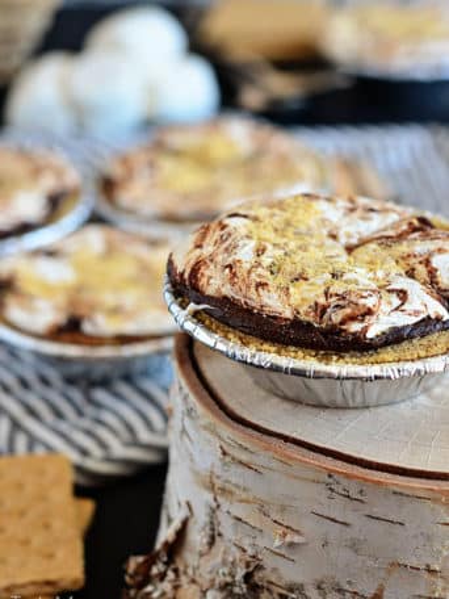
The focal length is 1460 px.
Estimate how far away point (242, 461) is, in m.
0.471
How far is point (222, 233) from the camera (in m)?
0.473
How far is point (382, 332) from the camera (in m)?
0.447
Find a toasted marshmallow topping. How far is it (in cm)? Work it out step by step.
Location: (210, 170)
Edge pixels: (108, 183), (323, 159)
Size in pixels = √((323 − 108)² + (183 − 159)²) = 216 px
Actual size ≈ 10.7 cm
Distance = focal length × actual size ÷ size in pixels = 1460 × 10.7 ÷ 216 = 72.3 cm
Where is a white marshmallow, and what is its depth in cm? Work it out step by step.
Location: (139, 33)
Edge pixels: (89, 32), (185, 34)
Size in pixels = √((185 − 89)² + (34 − 32)²) = 96 px
Actual size ≈ 5.8 cm
Distance = focal length × actual size ÷ size in pixels = 1460 × 5.8 ÷ 96 = 88.2 cm
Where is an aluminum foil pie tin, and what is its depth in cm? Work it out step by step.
Location: (167, 225)
Edge pixels: (104, 220), (327, 191)
Size in pixels = √((327 − 104)² + (220 − 191)²) = 225 px
Actual size ≈ 10.5 cm
Distance = focal length × actual size ÷ size in pixels = 1460 × 10.5 ÷ 225 = 68.1 cm
